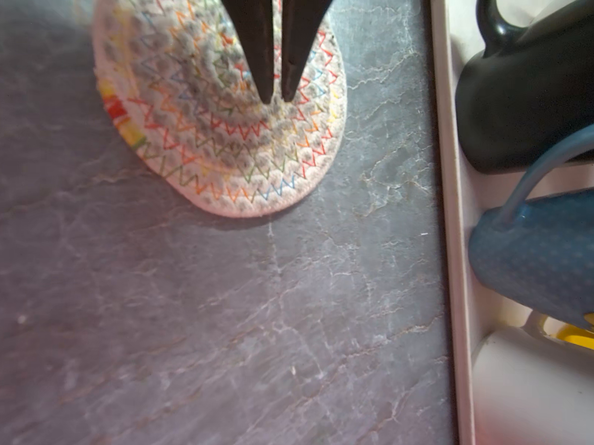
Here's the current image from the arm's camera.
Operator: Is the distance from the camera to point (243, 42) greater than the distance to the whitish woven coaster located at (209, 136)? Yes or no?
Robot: no
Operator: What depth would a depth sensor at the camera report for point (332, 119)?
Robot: 12.6 centimeters
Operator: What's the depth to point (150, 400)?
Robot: 9.6 centimeters
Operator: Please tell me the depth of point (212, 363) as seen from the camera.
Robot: 10.7 centimeters
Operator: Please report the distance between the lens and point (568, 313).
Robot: 14.1 centimeters
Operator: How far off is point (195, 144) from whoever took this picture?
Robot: 9.8 centimeters
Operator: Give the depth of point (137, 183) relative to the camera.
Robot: 9.4 centimeters
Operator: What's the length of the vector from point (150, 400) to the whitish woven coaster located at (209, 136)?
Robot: 10.4 centimeters
